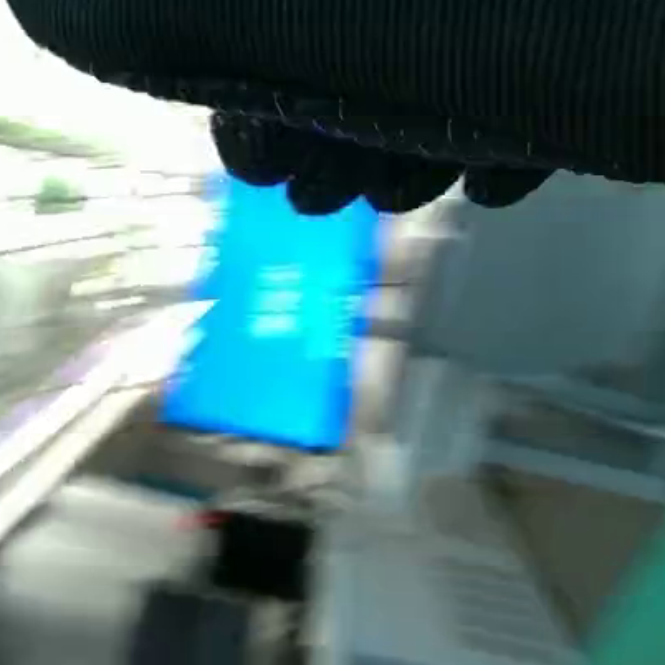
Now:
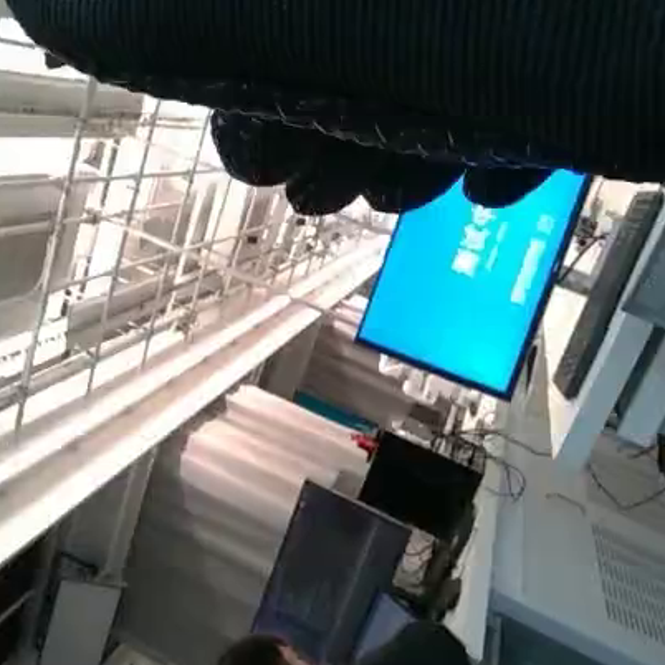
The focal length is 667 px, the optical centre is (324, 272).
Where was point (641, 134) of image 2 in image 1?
on the gripper
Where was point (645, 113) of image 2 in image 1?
on the gripper
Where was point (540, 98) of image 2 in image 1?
on the gripper
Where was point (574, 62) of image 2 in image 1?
on the gripper
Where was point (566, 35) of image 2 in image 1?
on the gripper
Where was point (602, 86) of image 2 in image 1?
on the gripper
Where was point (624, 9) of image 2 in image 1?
on the gripper
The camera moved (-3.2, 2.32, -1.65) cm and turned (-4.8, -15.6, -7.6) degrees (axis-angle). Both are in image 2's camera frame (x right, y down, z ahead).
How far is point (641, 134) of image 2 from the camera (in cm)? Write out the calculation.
Same point in image 1: it moves with the camera, so can't triangulate
Depth by eye ≈ 5.5 cm
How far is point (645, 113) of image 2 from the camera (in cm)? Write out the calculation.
Same point in image 1: it moves with the camera, so can't triangulate
Depth by eye ≈ 5.4 cm
